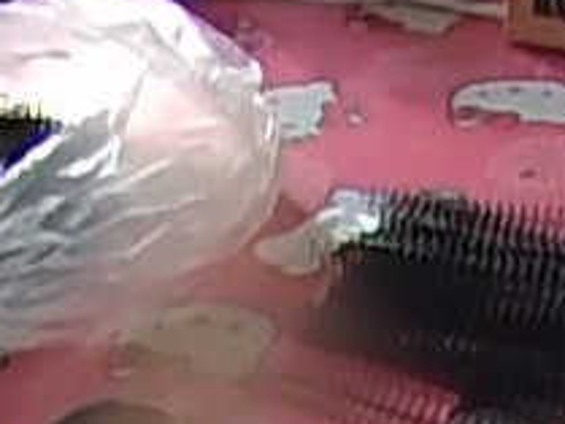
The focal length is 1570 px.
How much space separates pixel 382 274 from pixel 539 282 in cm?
7.7

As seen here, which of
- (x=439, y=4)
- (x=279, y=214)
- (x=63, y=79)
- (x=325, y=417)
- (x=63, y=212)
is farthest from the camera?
(x=439, y=4)

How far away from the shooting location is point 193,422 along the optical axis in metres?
0.703

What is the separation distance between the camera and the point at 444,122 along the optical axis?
1025 mm

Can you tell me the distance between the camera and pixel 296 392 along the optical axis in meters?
0.731

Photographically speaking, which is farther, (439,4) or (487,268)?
(439,4)

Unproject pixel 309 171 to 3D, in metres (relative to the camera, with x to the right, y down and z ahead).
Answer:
(0.016, -0.024, 0.951)

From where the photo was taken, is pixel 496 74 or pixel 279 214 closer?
pixel 279 214

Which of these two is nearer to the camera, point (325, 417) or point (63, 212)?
point (325, 417)

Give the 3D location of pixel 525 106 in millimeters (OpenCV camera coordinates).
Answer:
(156, -68, 1037)

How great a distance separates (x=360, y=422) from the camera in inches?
28.17

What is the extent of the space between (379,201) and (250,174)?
81 mm

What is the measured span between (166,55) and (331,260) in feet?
0.558

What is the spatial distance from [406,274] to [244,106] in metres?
0.136

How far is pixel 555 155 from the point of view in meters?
0.940

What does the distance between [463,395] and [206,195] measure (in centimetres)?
19.5

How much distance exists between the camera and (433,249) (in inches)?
32.01

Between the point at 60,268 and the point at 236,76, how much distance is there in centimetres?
15.4

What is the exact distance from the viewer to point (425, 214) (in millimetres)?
873

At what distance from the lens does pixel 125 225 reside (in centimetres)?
81.9

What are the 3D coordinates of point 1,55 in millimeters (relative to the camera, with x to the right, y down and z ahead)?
(-181, -102, 1005)

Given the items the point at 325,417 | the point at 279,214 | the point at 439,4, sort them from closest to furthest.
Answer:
the point at 325,417, the point at 279,214, the point at 439,4

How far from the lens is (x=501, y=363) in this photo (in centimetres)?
72.6
